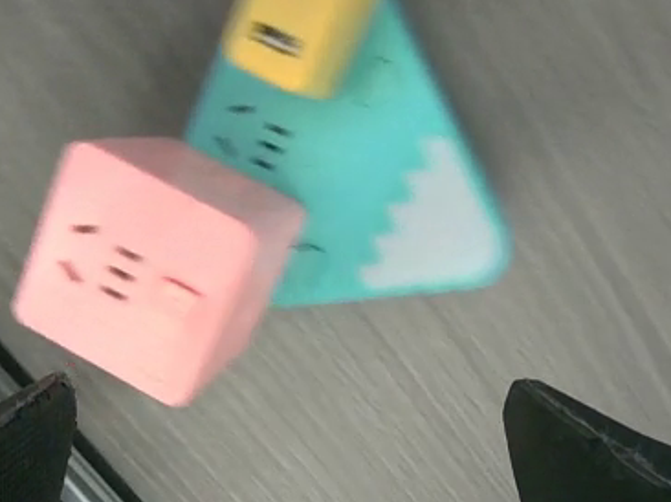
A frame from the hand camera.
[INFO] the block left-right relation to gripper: right
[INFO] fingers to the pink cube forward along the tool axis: 53 millimeters
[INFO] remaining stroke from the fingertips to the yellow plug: 102 millimeters
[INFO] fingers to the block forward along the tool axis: 106 millimeters
